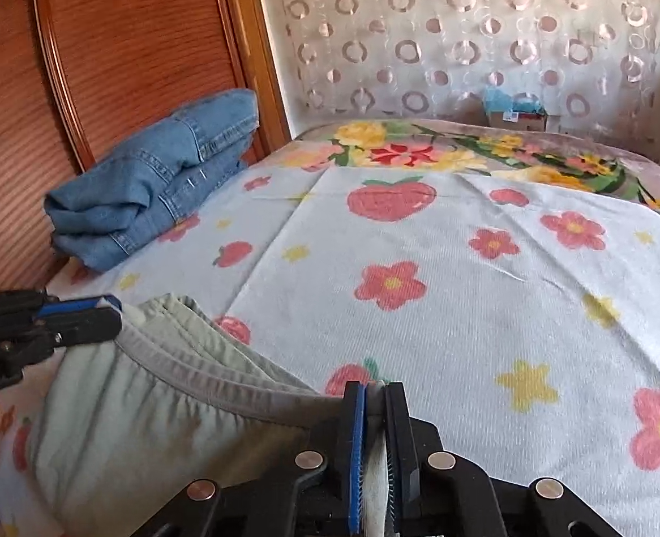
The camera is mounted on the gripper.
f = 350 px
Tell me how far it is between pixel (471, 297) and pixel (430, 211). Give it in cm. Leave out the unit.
11.1
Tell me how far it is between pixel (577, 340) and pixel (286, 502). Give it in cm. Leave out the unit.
17.2
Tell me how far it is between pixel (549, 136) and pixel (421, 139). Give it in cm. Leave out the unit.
48.7
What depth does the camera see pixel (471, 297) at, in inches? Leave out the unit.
7.8
